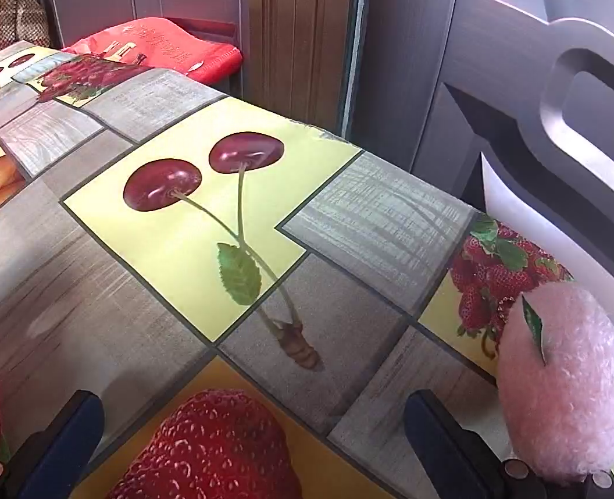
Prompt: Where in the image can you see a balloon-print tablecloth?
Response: Not found.

